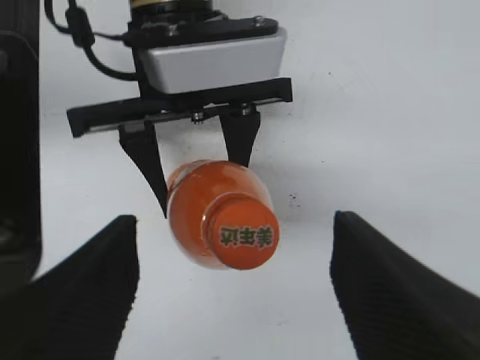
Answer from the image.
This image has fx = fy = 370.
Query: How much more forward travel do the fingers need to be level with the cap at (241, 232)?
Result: 2.9 cm.
